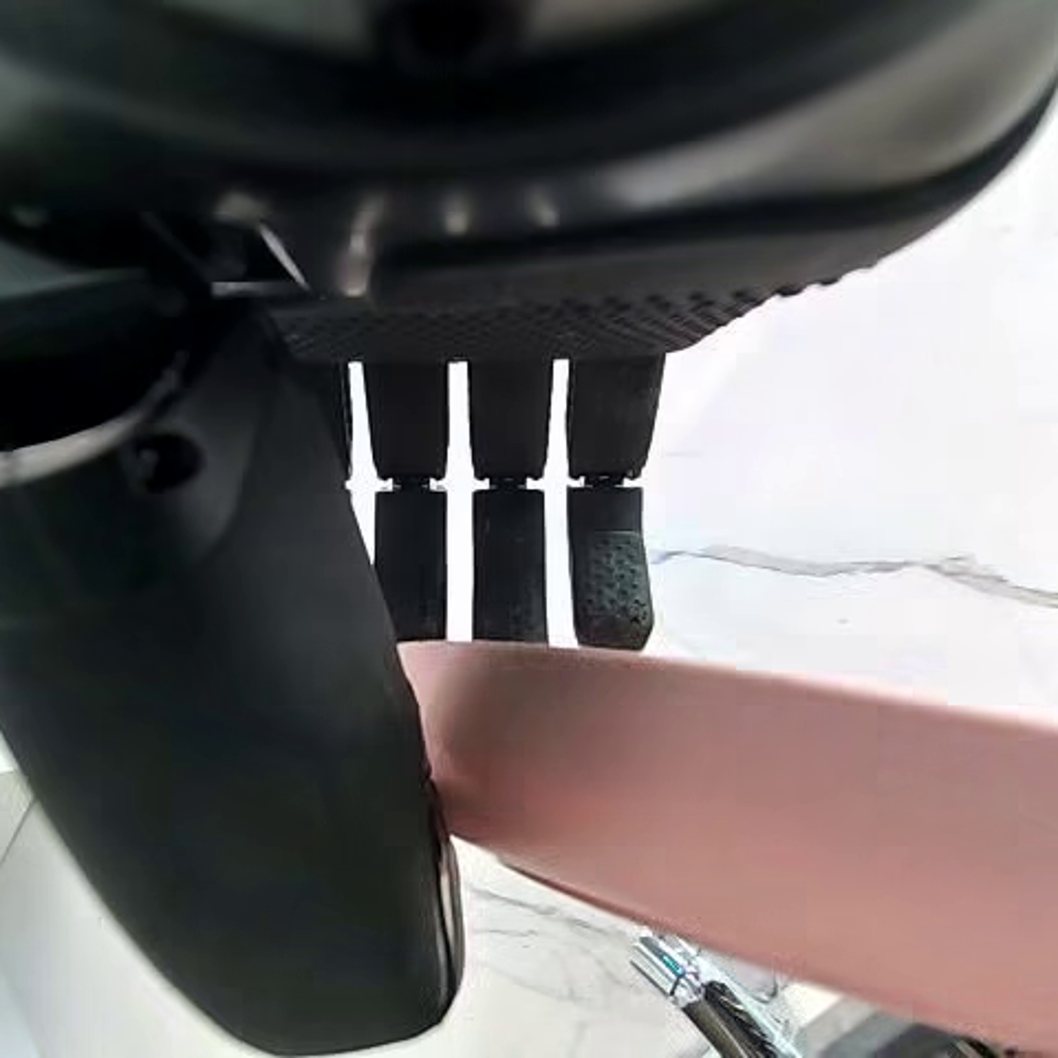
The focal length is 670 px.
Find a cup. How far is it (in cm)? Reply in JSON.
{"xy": [807, 812], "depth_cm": 6.7}
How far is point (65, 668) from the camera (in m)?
0.051
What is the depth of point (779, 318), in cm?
50.3
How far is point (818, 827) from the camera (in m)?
0.066
